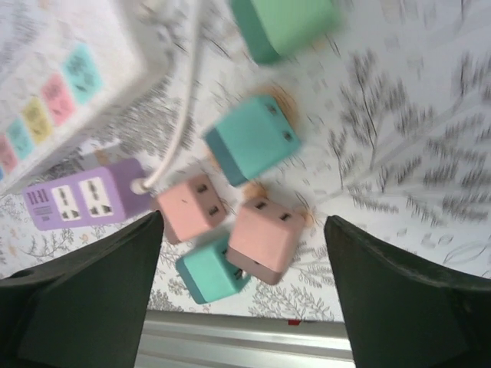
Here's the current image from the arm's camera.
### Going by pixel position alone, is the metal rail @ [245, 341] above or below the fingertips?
below

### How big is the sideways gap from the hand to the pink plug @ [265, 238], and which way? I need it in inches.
right: 0.5 in

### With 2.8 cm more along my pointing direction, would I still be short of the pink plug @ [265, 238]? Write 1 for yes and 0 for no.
0

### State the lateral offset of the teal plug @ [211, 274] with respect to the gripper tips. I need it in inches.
left: 1.0 in

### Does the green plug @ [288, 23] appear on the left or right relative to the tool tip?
right

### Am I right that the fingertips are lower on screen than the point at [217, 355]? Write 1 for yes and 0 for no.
0

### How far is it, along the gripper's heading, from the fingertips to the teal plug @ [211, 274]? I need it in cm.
0.9 cm

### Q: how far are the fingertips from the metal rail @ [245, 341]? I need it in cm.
16.5 cm

